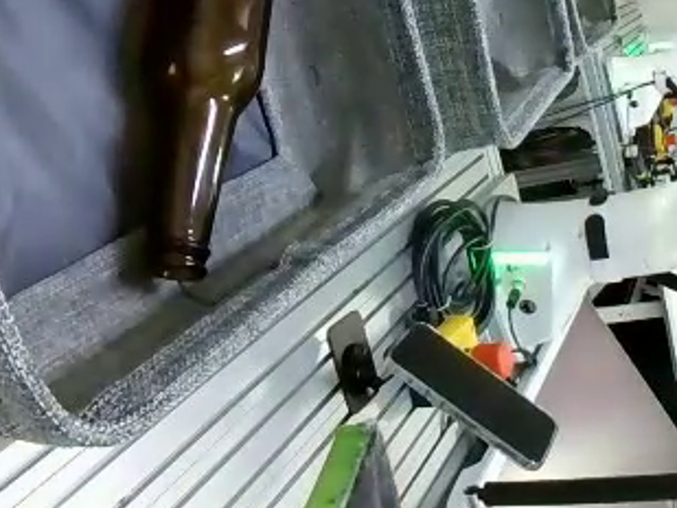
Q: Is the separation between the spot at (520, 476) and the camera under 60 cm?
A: no
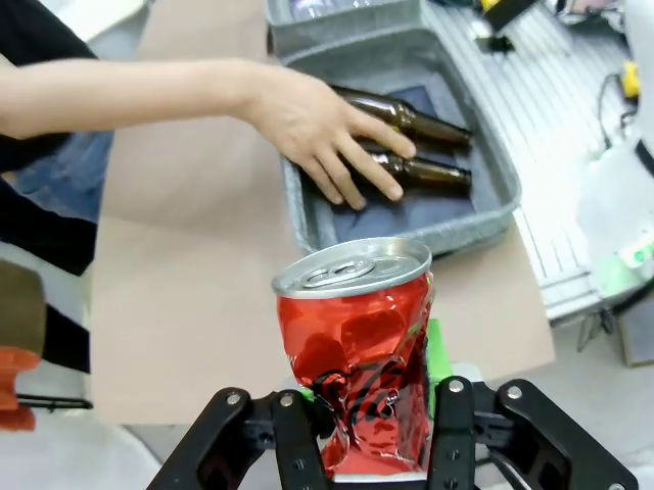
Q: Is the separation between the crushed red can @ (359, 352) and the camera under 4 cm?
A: no
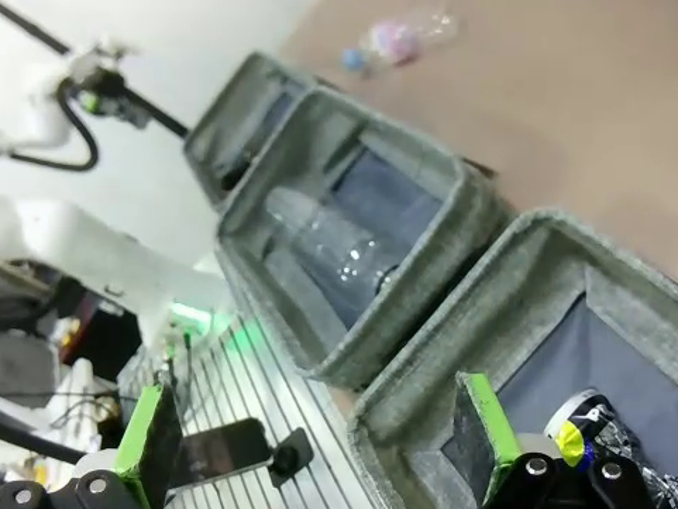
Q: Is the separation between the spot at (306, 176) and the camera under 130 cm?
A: yes
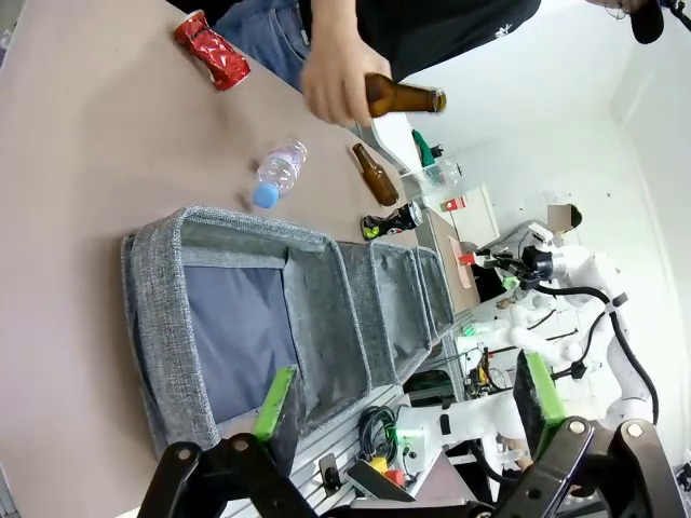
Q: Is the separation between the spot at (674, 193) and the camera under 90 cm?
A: no
